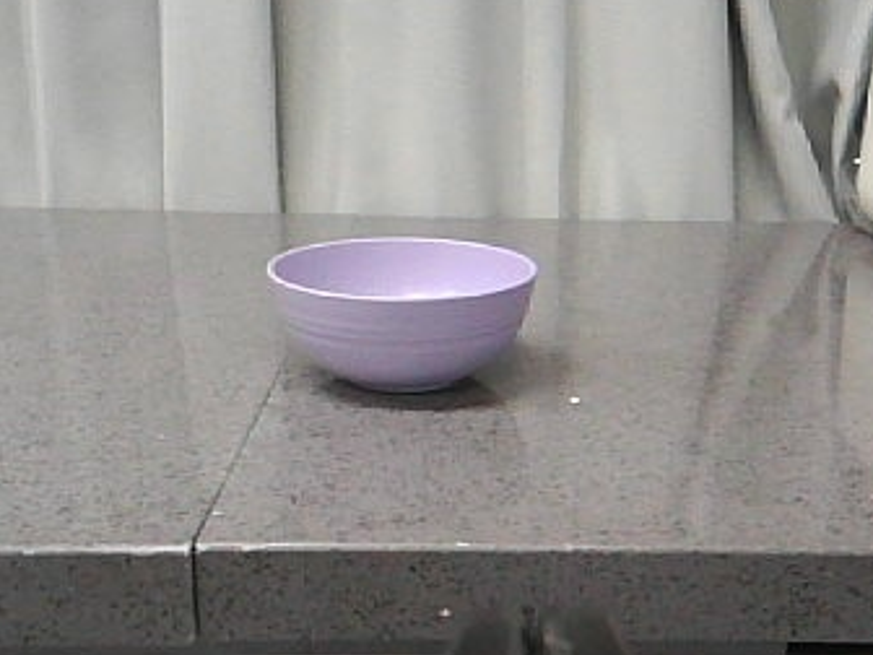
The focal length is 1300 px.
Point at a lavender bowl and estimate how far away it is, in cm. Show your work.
Location: (396, 315)
Endpoints: (281, 314), (523, 314)
Size in pixels = 523 - 281 = 242 px
True size ≈ 11.5 cm
Distance from the camera = focal length · true size / size in pixels = 1300 · 11.5 / 242 = 61.8 cm
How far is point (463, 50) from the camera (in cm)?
105.9
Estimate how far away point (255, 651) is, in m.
0.501
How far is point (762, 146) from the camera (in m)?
1.104
